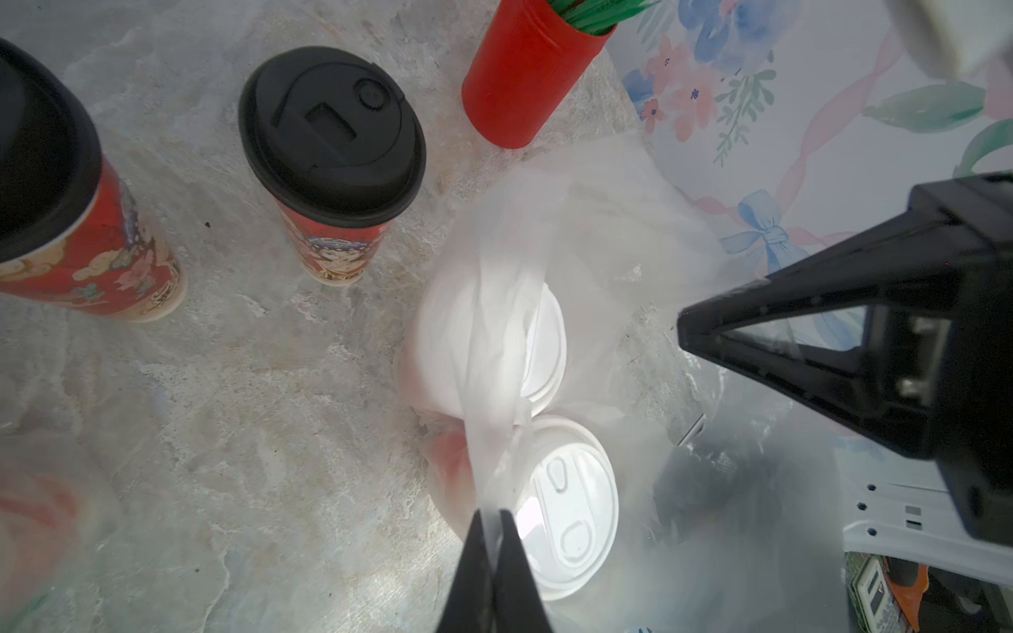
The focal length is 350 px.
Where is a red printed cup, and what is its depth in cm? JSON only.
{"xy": [328, 122], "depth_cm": 17.1}
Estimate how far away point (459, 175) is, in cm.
40.3
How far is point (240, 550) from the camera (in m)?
0.267
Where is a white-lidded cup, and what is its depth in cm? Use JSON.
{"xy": [567, 504], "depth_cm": 18.5}
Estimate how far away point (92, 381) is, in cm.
24.7
